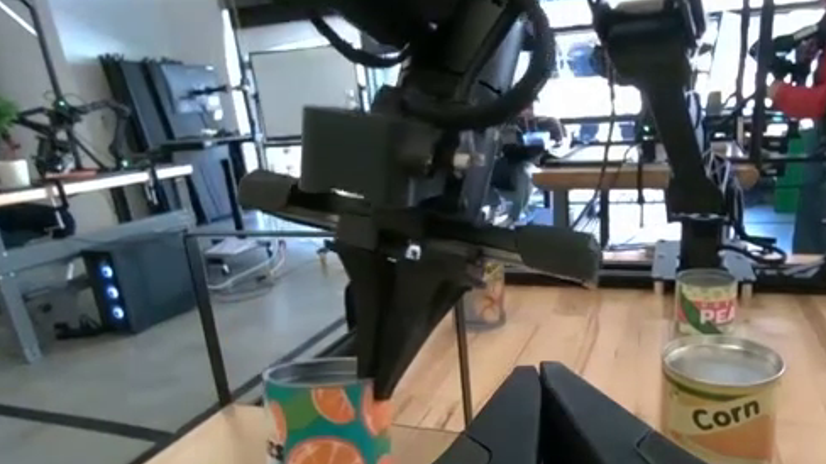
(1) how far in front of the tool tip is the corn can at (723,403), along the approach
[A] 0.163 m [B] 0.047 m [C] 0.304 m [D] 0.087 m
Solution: [A] 0.163 m
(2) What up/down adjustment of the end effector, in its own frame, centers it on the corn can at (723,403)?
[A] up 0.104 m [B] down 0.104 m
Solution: [B] down 0.104 m
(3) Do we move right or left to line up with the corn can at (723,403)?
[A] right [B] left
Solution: [A] right
